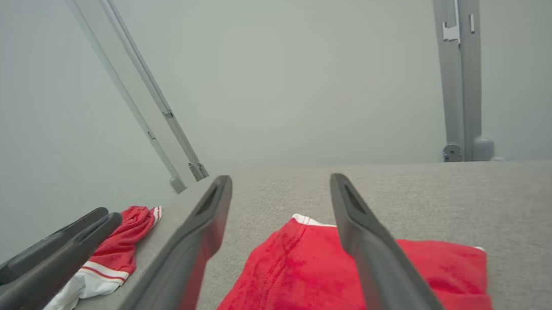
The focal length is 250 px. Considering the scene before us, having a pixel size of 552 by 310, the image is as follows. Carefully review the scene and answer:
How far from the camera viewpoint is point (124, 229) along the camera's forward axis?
40.0cm

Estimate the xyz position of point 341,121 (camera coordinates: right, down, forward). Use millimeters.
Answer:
(181, -91, 692)

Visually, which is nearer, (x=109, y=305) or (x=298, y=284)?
(x=298, y=284)

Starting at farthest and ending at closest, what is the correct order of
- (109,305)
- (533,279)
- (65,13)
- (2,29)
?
(65,13), (2,29), (109,305), (533,279)

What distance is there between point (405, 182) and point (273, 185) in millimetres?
207

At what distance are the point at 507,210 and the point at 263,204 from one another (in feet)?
0.926

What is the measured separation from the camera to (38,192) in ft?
2.321

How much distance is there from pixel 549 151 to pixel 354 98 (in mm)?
412

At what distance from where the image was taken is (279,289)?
6.62 inches

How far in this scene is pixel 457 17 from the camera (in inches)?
18.60

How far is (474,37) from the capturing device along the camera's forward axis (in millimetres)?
475

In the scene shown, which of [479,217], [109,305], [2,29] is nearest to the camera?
[479,217]

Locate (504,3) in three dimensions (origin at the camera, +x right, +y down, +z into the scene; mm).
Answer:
(401, -266, 430)

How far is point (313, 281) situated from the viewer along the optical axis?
0.171 meters

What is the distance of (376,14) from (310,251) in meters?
0.534

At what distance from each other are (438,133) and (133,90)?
102.6 centimetres

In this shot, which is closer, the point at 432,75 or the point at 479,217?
the point at 479,217

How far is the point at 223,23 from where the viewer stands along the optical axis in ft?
2.371

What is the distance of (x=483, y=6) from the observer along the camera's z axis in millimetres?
447

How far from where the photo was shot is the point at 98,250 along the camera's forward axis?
1.164 ft

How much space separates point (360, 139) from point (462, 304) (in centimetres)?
57.5

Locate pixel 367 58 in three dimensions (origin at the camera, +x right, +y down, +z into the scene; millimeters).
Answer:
(211, -222, 583)

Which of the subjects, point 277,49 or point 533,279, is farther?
point 277,49
